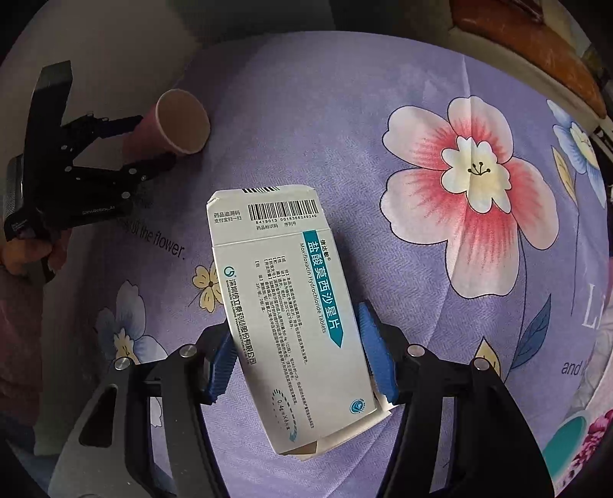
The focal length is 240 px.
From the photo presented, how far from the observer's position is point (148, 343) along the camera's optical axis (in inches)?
7.15

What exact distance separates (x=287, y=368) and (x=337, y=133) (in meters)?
0.165

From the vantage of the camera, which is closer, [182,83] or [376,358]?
[376,358]

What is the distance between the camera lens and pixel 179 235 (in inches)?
7.56

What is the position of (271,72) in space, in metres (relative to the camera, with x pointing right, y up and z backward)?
(-0.034, 0.190, -0.205)

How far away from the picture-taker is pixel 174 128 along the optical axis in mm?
189

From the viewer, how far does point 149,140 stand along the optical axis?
6.58 inches

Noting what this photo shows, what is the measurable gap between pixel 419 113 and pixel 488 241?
0.113 m

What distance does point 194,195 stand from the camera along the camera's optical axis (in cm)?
19.6

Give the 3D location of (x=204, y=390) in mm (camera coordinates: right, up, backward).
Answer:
(-33, -48, -63)

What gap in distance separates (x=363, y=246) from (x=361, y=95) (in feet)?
0.436

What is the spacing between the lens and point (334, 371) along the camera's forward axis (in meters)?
0.100

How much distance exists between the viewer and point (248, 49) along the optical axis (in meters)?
0.230

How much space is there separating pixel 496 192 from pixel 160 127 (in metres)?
0.276

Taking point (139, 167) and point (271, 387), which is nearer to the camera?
point (271, 387)

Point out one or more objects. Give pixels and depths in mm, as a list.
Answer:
- white medicine box [286, 307]: 103 mm
- purple floral table [345, 126]: 168 mm

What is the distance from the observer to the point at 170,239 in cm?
19.5

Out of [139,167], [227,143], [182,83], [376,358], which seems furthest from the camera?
[182,83]
